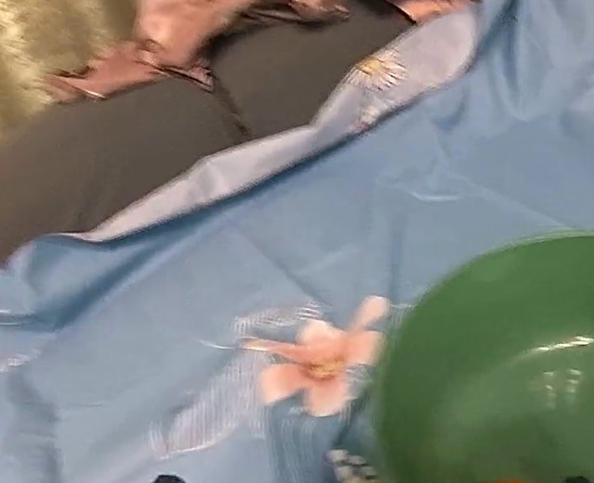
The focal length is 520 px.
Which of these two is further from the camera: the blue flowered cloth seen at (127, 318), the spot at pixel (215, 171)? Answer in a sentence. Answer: In this photo, of the blue flowered cloth seen at (127, 318) and the spot at pixel (215, 171), the more distant one is the spot at pixel (215, 171).
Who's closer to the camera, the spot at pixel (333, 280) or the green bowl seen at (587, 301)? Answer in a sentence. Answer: Between the green bowl seen at (587, 301) and the spot at pixel (333, 280), the nearer to the camera turns out to be the green bowl seen at (587, 301).
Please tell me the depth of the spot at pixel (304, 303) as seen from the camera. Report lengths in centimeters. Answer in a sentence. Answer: Relative to the camera, the spot at pixel (304, 303) sits at a depth of 39.5 cm.
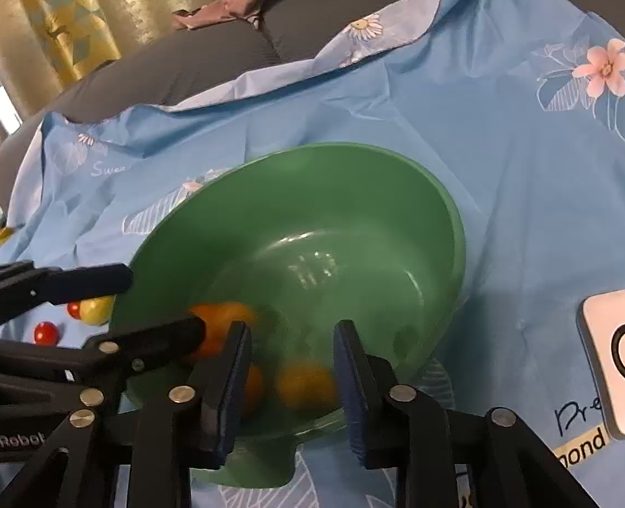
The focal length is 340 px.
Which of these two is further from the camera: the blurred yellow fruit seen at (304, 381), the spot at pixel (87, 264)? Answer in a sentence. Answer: In this photo, of the blurred yellow fruit seen at (304, 381) and the spot at pixel (87, 264), the more distant one is the spot at pixel (87, 264).
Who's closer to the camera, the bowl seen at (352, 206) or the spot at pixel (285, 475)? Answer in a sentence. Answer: Between the spot at pixel (285, 475) and the bowl seen at (352, 206), the nearer to the camera turns out to be the spot at pixel (285, 475).
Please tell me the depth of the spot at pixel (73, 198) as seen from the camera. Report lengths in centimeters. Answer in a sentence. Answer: Relative to the camera, the spot at pixel (73, 198) sits at a depth of 51.4 cm.
